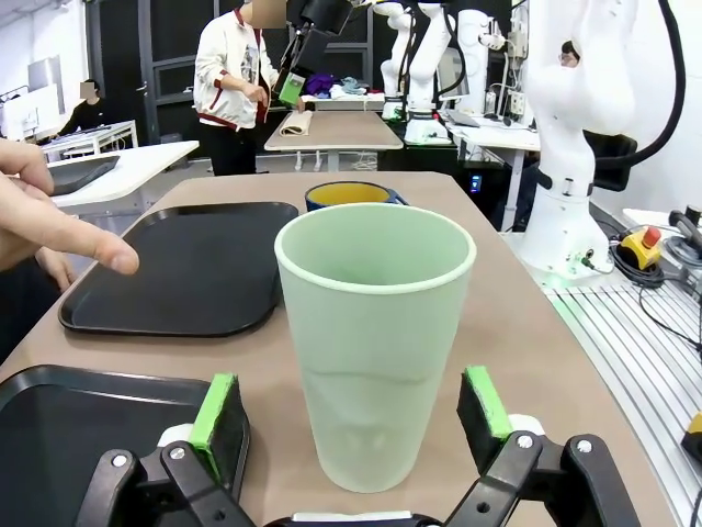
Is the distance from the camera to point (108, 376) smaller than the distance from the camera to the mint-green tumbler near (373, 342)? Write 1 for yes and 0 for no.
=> 0
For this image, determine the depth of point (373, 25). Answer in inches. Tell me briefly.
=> From the viewpoint of this photo, point (373, 25) is 155 inches away.
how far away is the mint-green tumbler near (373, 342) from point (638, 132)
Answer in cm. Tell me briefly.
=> As the crow flies, point (638, 132) to the mint-green tumbler near (373, 342) is 356 centimeters.
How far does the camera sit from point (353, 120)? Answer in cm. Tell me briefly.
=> Along the camera's viewing axis, point (353, 120) is 224 centimeters out.
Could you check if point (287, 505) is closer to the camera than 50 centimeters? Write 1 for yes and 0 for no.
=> 1
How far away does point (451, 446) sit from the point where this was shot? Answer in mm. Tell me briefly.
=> The camera sees point (451, 446) at a depth of 254 millimeters.
